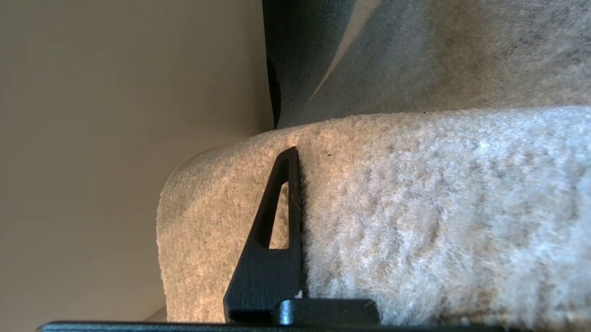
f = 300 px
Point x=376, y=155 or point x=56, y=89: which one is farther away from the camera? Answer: point x=56, y=89
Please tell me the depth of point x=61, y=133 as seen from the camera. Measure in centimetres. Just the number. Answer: 19.8
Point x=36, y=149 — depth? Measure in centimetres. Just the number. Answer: 19.4
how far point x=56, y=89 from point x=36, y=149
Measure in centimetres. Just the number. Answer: 4.5
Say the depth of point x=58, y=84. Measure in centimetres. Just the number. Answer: 18.0
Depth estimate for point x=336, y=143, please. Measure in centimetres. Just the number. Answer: 12.2
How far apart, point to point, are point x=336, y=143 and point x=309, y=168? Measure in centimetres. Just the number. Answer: 1.5
